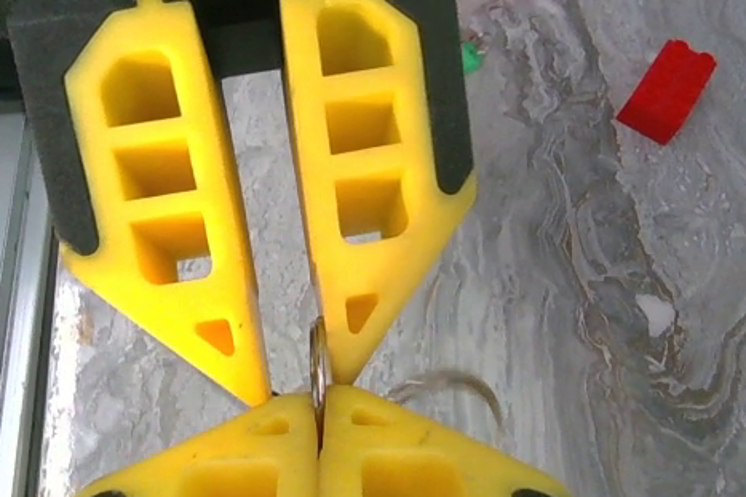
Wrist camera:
Q: lateral offset of the red block at (673, 82) from the end effector's fingertips.
[1] right by 21 cm [2] left by 21 cm
[1] right by 21 cm
how far in front of the tool tip is the red block at (673, 82), along the approach
[1] 28 cm [2] 57 cm
[1] 28 cm
